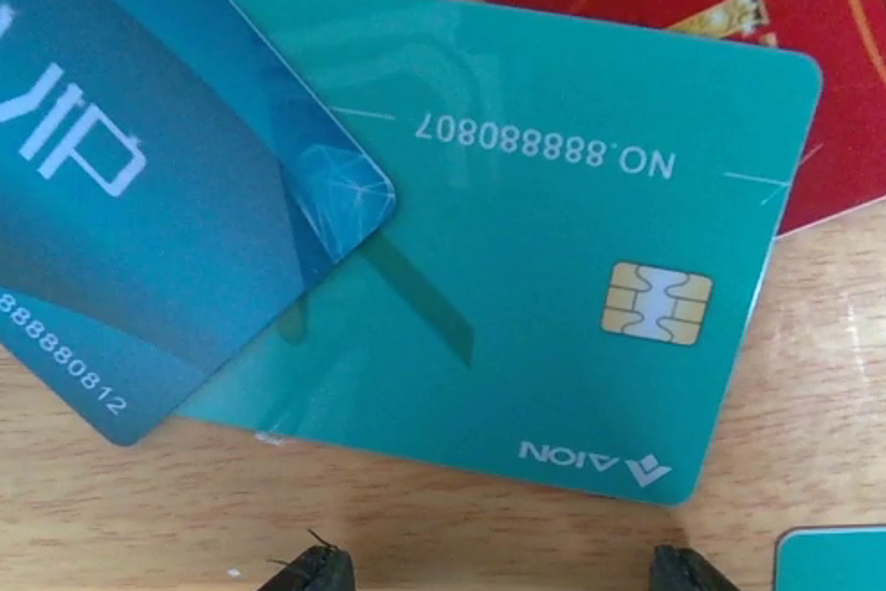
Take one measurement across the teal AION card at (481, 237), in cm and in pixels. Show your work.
Real span: about 5.3 cm
Edge pixels: (446, 464), (518, 10)
Span in pixels = sqrt((518 - 446)^2 + (464 - 10)^2) = 460 px
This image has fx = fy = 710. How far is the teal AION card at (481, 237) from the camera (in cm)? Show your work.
Depth = focal length * real span / span in pixels = 710 * 5.3 / 460 = 8.2 cm
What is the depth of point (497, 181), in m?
0.075
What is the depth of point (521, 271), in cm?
7.9
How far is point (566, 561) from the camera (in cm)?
9.6
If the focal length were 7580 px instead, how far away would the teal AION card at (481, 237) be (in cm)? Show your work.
Depth = focal length * real span / span in pixels = 7580 * 5.3 / 460 = 87.3 cm
